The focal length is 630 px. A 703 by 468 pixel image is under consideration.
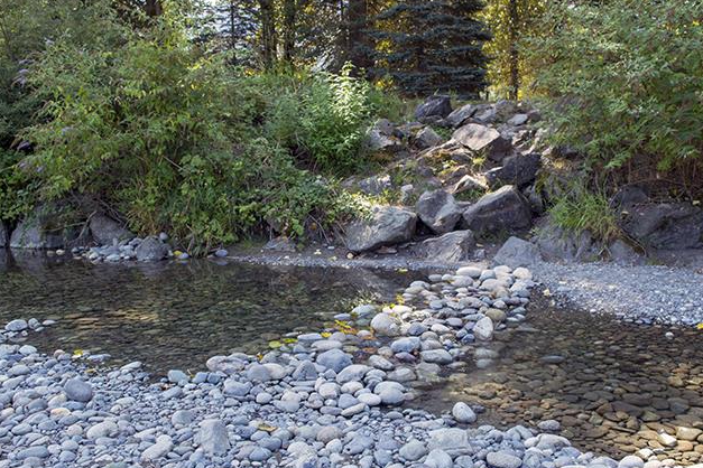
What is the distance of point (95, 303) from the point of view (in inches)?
243

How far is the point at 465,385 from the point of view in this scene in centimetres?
397

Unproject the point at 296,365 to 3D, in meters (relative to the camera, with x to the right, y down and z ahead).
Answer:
(-0.37, 0.90, 4.27)

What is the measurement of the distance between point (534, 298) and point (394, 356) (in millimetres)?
1995

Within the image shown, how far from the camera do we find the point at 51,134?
8388 millimetres

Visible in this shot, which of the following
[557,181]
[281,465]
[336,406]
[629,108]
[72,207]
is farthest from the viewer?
[72,207]

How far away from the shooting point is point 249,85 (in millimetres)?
9876

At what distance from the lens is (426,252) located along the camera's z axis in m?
7.70

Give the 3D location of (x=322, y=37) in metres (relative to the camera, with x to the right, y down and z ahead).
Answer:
(-0.67, -4.56, 14.65)

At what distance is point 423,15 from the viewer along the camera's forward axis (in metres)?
12.5

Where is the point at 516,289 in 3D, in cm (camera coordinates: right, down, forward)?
(156, 53, 590)

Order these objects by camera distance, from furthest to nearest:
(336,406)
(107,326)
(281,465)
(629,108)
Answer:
(629,108) > (107,326) > (336,406) > (281,465)

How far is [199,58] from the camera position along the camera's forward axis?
8.74m

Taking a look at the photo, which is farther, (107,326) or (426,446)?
(107,326)

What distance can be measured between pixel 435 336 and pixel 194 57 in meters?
5.74

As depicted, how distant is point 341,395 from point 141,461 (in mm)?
1222

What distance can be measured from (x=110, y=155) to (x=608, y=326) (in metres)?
6.34

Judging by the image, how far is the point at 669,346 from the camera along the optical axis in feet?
14.7

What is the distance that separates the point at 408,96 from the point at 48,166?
6.93 m

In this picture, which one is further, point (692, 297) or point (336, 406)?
point (692, 297)

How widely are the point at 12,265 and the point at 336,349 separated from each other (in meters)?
5.94

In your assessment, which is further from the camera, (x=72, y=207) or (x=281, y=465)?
(x=72, y=207)

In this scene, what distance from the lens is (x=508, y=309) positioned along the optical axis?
18.2 feet
